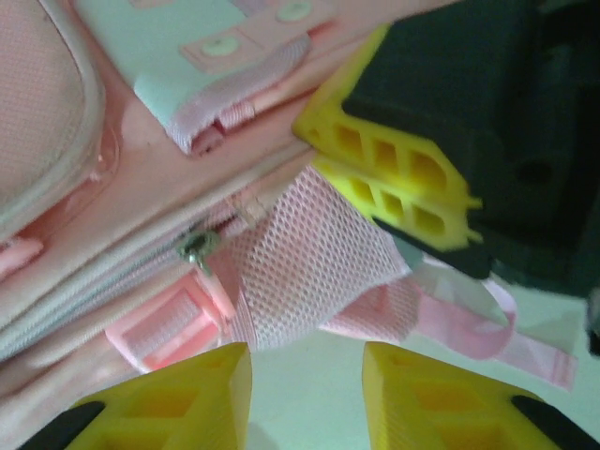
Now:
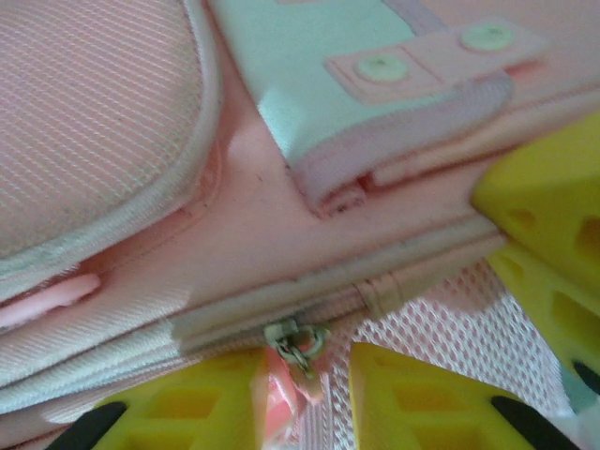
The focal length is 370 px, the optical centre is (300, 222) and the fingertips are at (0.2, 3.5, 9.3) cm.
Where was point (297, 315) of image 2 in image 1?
[191, 229]
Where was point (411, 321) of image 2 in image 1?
[288, 232]
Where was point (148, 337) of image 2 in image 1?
[94, 268]
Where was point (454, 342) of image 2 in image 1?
[319, 239]
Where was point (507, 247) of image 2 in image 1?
[318, 156]
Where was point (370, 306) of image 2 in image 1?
[239, 212]
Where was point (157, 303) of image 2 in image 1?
[93, 244]
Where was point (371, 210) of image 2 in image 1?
[229, 148]
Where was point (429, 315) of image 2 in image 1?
[300, 225]
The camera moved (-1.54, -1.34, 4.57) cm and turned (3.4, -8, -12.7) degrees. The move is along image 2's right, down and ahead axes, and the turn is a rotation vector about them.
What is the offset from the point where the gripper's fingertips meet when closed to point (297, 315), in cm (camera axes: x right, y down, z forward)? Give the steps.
Same point in image 1: (191, 229)
Lens distortion: small
Without the rotation = (191, 229) rotated by (-3.4, 8, 12.7) degrees = (243, 232)
Disparity in y = 232 - 315 = -83 px
Pixels from centre = 232 - 222 = 10 px
Depth = (focal length × move down - pixels from centre × move ahead) / disparity = (370 × (-1.34) - 10 × 4.57) / (-83) = (-495.8 - 45.7) / (-83) = -541.5 / (-83) = 6.5 cm
Right of the camera = (x - centre x) × depth / focal length = (297 - 300) × 6.5 / 370 = -0.1 cm
Down from the camera = (y - centre y) × depth / focal length = (315 - 222) × 6.5 / 370 = 1.6 cm
From the fingertips = (right, down, depth) - fingertips = (-0.1, 1.6, 6.5) - (0.2, 3.5, 9.3) = (-0.3, -1.9, -2.8) cm
Between the fingers? no
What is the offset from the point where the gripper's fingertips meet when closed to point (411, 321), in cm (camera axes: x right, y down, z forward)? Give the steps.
Same point in image 1: (288, 232)
Lens distortion: small
Without the rotation = (288, 232) rotated by (-3.4, 8, 12.7) degrees = (335, 257)
Disparity in x = 335 - 411 = -76 px
Pixels from centre = 335 - 300 = 35 px
Depth = (focal length × move right - pixels from centre × move ahead) / disparity = (370 × (-1.54) - 35 × 4.57) / (-76) = (-569.8 - 159.95) / (-76) = -729.75 / (-76) = 9.6 cm
Right of the camera = (x - centre x) × depth / focal length = (411 - 300) × 9.6 / 370 = 2.9 cm
Down from the camera = (y - centre y) × depth / focal length = (321 - 222) × 9.6 / 370 = 2.6 cm
From the fingertips = (right, down, depth) - fingertips = (2.9, 2.6, 9.6) - (0.2, 3.5, 9.3) = (2.7, -0.9, 0.3) cm
Between the fingers? maybe
